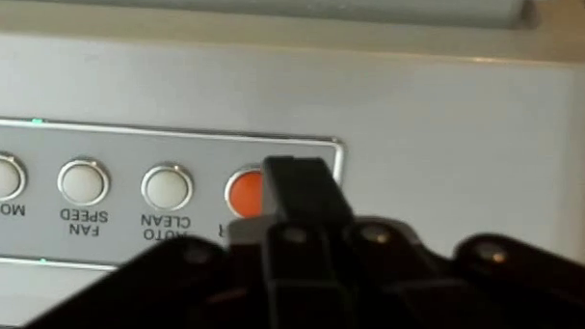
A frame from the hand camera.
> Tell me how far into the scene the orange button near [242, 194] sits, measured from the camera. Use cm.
21.6 cm.
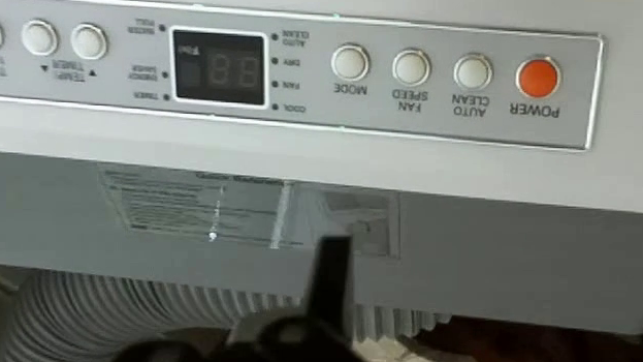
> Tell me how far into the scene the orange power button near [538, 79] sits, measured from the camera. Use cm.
30.1 cm.
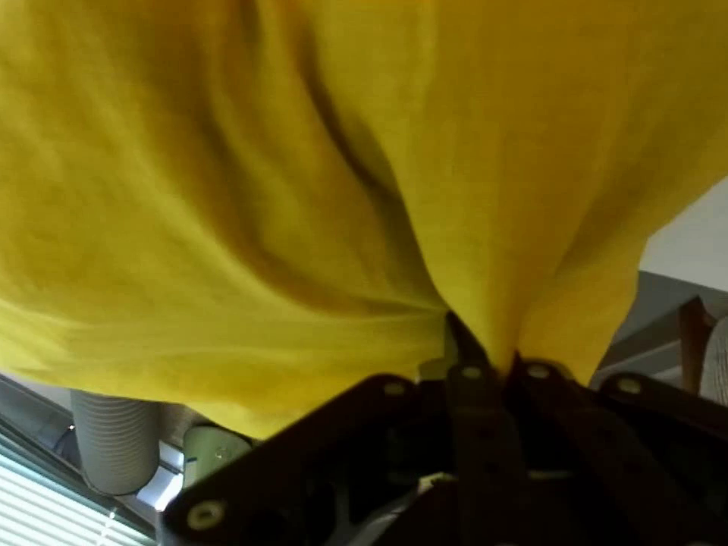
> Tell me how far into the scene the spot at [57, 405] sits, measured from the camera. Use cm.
122.7 cm.
